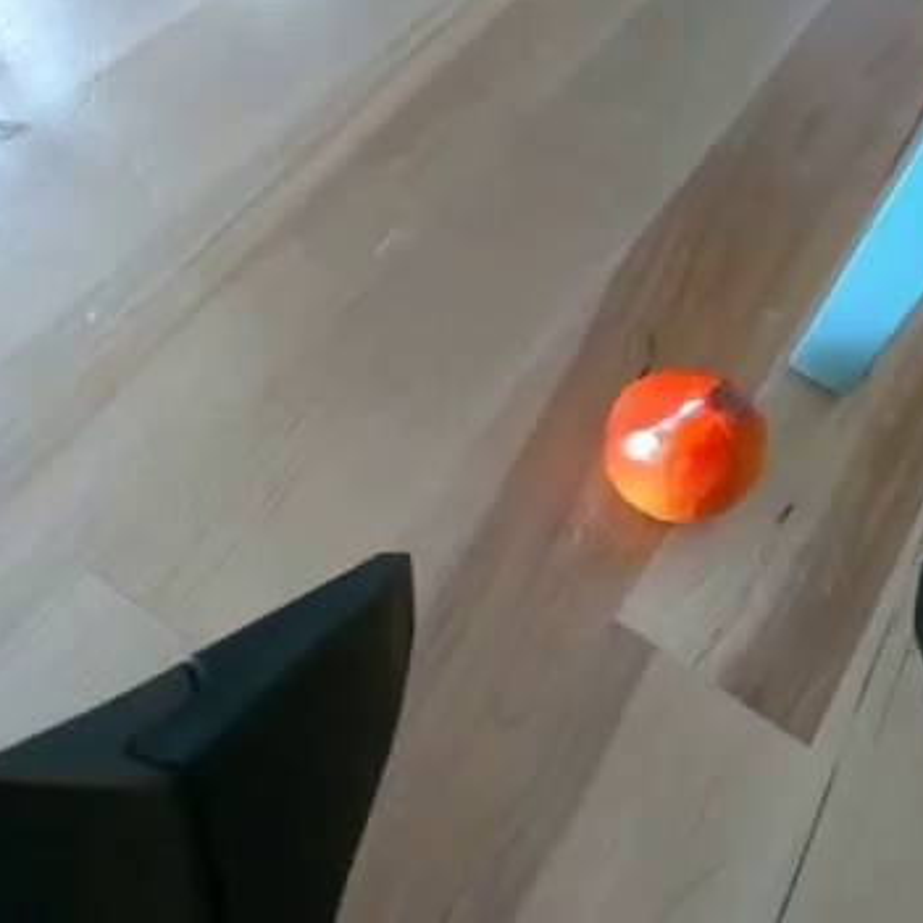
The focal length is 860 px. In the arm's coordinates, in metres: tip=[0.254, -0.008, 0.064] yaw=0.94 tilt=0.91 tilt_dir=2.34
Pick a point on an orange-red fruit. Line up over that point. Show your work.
Orange-red fruit: pixel (687, 424)
Going straight down, the gripper lands at: (573, 716)
Gap right in the image: about 0.015 m
Gap up in the image: about 0.046 m
Image right, in the arm's axes = (cos(yaw), sin(yaw)) = (cos(0.94), sin(0.94)) = (0.590, 0.808)
Image up, in the arm's axes = (-sin(yaw), cos(yaw)) = (-0.808, 0.590)
Move = gap right * image right + gap up * image up = 0.015 * (0.590, 0.808) + 0.046 * (-0.808, 0.590) = (-0.028, 0.039) m
Goal = tip + move = (0.254, -0.008) + (-0.028, 0.039) = (0.226, 0.031) m
Distance to move = sqrt((-0.028)^2 + 0.039^2) = 0.048 m
Lined up already (within 0.02 m)? 0.048 >= 0.02, so no
